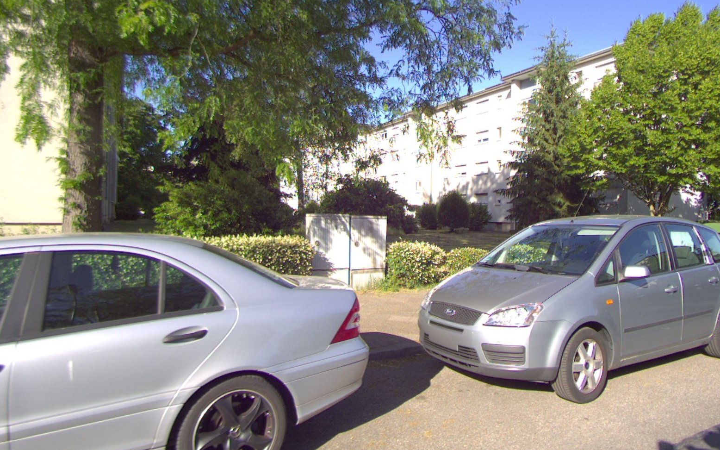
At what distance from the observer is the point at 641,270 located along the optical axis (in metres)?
4.15

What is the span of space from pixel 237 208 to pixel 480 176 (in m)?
28.6

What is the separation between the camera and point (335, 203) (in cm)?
3132

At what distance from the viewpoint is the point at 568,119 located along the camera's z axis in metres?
22.7

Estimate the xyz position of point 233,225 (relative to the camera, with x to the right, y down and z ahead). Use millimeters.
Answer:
(-4345, 7, 16095)

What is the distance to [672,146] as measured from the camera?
56.9 ft

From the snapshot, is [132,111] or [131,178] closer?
[132,111]

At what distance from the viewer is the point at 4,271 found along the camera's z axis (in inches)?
91.9

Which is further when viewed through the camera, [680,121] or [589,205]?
[589,205]

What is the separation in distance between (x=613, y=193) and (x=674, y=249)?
2665 centimetres

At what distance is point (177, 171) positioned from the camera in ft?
135

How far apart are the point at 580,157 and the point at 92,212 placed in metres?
18.9

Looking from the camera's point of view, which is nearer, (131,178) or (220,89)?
(220,89)

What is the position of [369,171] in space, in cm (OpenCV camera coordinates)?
(25, -122, 1070)

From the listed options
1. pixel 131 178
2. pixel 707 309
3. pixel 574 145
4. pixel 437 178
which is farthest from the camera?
pixel 131 178

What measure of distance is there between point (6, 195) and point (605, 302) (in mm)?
21047

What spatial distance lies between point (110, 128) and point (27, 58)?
1111 centimetres

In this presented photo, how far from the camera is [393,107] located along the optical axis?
885cm

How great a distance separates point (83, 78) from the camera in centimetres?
821

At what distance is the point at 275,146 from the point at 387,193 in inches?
860

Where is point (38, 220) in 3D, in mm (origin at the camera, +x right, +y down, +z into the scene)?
(-12539, -199, 18571)

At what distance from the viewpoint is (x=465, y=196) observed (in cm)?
4168

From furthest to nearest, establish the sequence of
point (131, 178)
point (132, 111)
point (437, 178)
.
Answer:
point (131, 178) > point (437, 178) > point (132, 111)
